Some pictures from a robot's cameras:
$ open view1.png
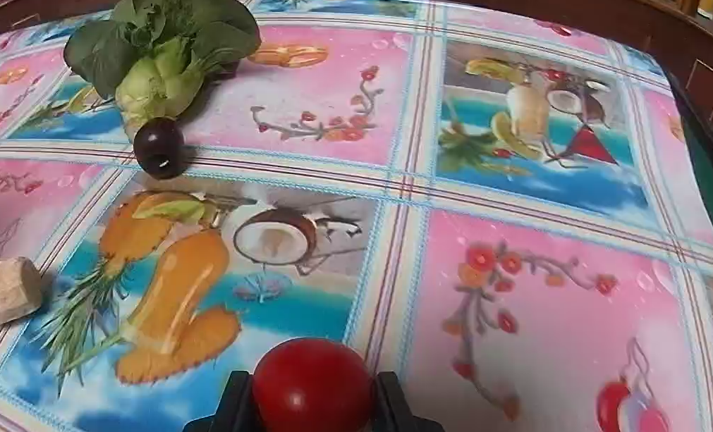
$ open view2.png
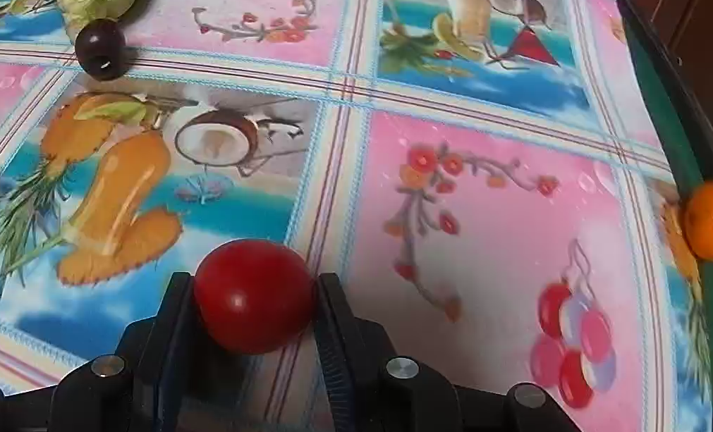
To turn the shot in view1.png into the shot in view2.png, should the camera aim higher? no
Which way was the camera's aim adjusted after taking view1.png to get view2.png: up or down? down
